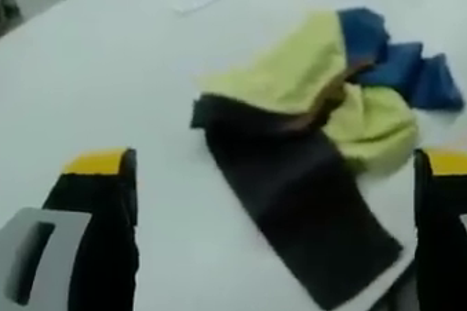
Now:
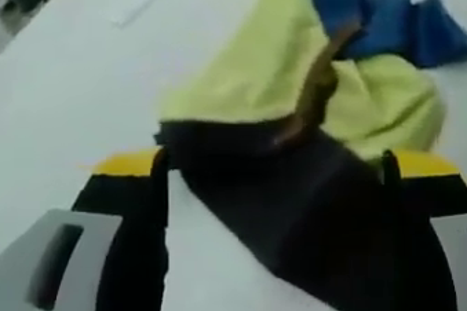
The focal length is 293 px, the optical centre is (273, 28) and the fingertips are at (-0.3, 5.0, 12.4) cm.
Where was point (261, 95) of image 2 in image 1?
[283, 94]
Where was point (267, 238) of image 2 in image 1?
[258, 200]
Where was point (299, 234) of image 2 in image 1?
[283, 200]
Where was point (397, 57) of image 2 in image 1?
[395, 92]
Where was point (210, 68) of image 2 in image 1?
[249, 64]
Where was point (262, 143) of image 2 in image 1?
[272, 127]
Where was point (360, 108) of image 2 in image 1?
[353, 120]
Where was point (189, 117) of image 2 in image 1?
[225, 95]
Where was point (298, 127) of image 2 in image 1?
[304, 123]
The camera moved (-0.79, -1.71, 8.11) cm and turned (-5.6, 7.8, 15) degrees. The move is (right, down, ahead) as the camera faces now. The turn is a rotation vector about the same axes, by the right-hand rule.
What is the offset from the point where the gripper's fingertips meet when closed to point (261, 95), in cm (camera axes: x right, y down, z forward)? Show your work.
In image 1: (283, 94)
Lens distortion: small
Without the rotation = (283, 94) rotated by (5.6, -7.8, -15) degrees = (256, 65)
Parallax in y = 65 − 95 = -30 px
Pixels from centre = 65 − 28 = 37 px
Depth = (focal length × move down − pixels from centre × move ahead) ÷ parallax = (293 × (-1.71) − 37 × 8.11) ÷ (-30) = (-501.03 − 300.07) ÷ (-30) = -801.1 ÷ (-30) = 26.7 cm
Right of the camera = (x − centre x) × depth ÷ focal length = (261 − 273) × 26.7 ÷ 293 = -1.1 cm
Down from the camera = (y − centre y) × depth ÷ focal length = (95 − 28) × 26.7 ÷ 293 = 6.1 cm
From the fingertips = (right, down, depth) − fingertips = (-1.1, 6.1, 26.7) − (-0.3, 5.0, 12.4) = (-0.8, 1.1, 14.3) cm
Would the fingertips close on that exact spot? no
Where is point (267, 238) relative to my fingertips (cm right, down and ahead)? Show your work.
In image 1: (258, 200)
Lens distortion: too large to triangulate
Depth ≈ 17.6 cm
Right of the camera ≈ -0.4 cm
Down from the camera ≈ 15.6 cm
From the fingertips = (right, down, depth) − fingertips = (-0.4, 15.6, 17.6) − (-0.3, 5.0, 12.4) = (-0.1, 10.6, 5.2) cm
Would the fingertips close on that exact spot? no
